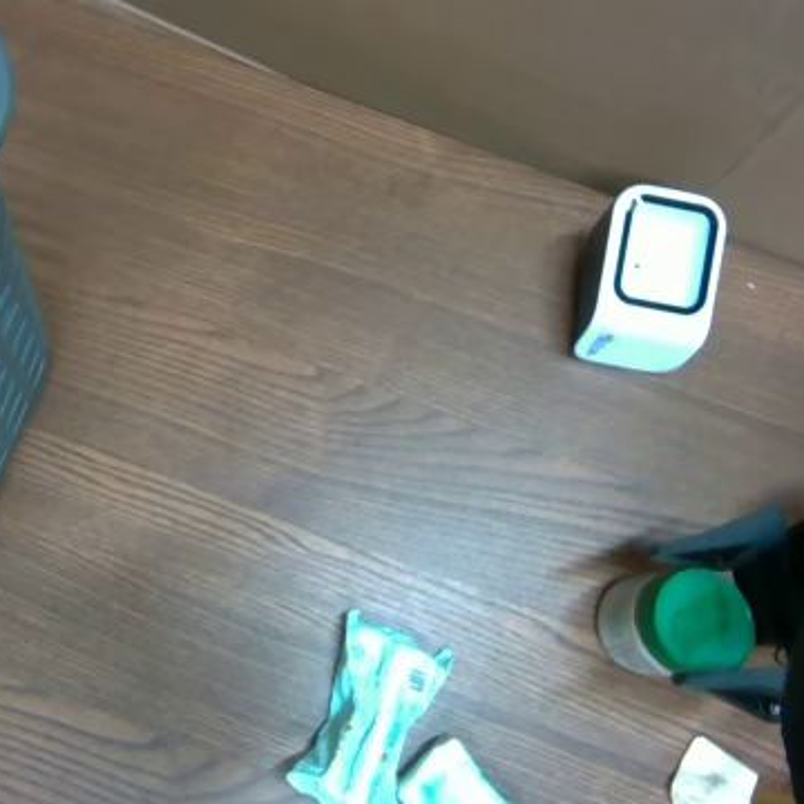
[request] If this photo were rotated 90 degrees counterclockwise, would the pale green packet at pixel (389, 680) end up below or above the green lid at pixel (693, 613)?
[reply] below
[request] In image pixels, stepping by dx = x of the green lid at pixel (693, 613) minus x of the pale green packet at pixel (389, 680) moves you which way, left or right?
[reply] right
